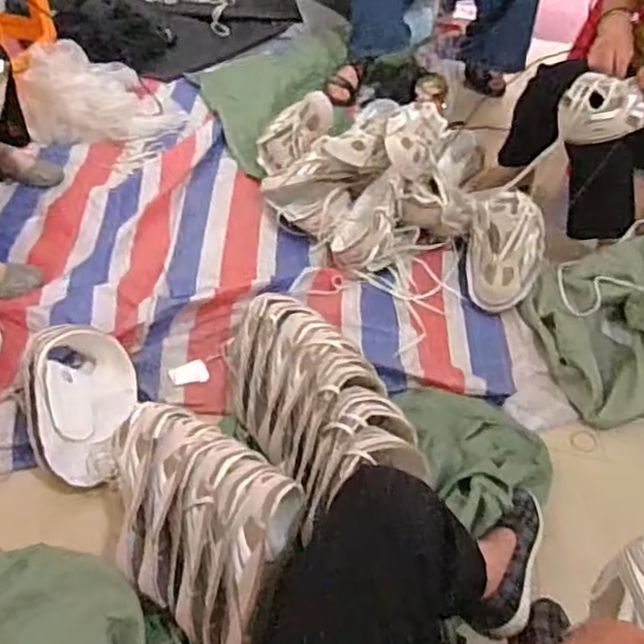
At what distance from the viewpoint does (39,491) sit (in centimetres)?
106.1

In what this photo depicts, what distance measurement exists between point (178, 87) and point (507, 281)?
1270 mm

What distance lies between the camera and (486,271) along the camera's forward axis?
1.512 meters

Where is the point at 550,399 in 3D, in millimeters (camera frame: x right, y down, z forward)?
(434, 149, 1256)

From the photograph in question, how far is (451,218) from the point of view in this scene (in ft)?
4.953

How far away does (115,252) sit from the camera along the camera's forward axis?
1466 mm

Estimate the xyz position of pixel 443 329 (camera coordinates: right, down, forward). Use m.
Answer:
(0.264, 0.019, 1.447)

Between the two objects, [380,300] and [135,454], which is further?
[380,300]

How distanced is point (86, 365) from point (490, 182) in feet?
3.790

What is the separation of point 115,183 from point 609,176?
1.189 meters

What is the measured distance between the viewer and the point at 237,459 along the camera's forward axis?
0.932 metres

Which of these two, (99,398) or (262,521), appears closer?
(262,521)

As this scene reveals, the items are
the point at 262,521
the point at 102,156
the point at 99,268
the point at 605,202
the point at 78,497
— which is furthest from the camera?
the point at 102,156

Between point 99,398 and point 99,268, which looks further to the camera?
point 99,268

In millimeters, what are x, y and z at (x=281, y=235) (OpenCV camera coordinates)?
(-101, -207, 1593)

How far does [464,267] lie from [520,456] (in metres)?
0.579

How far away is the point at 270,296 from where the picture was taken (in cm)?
122.1

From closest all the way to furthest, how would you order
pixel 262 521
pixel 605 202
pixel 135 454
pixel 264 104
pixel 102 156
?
pixel 262 521 < pixel 135 454 < pixel 605 202 < pixel 102 156 < pixel 264 104

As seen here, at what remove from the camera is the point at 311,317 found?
1168 mm

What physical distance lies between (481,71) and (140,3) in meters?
1.299

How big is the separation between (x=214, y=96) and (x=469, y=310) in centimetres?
108.3

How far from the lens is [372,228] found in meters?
1.426

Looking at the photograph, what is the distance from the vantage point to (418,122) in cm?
155.0
